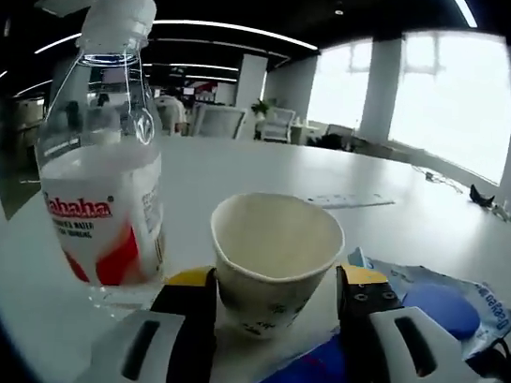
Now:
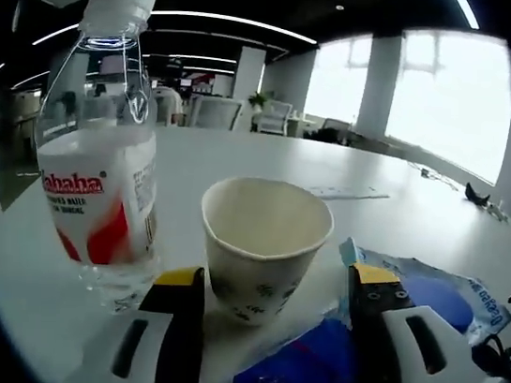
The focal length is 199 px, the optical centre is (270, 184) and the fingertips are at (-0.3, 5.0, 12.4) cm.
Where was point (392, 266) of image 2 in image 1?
[399, 275]
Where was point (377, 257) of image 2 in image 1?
[385, 266]
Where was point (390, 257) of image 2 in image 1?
[398, 265]
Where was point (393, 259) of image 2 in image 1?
[401, 268]
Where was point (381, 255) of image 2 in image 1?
[389, 264]
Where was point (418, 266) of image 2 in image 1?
[426, 273]
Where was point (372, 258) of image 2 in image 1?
[380, 268]
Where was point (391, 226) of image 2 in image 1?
[397, 231]
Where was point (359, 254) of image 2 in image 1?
[367, 264]
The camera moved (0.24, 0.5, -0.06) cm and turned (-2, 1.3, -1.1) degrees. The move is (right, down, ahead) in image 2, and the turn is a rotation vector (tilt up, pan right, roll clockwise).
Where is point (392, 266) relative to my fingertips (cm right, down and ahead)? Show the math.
In image 1: (399, 275)
Lens distortion: too large to triangulate
Depth by eye ≈ 15.8 cm
Right of the camera ≈ 12.1 cm
Down from the camera ≈ 8.1 cm
Offset = (right, down, depth) - fingertips = (12.1, 8.1, 15.8) - (-0.3, 5.0, 12.4) = (12.4, 3.1, 3.4) cm
Between the fingers? no
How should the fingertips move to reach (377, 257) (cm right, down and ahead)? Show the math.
In image 1: (385, 266)
Lens distortion: too large to triangulate
Depth by eye ≈ 16.7 cm
Right of the camera ≈ 10.6 cm
Down from the camera ≈ 7.1 cm
Offset = (right, down, depth) - fingertips = (10.6, 7.1, 16.7) - (-0.3, 5.0, 12.4) = (10.9, 2.1, 4.3) cm
Between the fingers? no
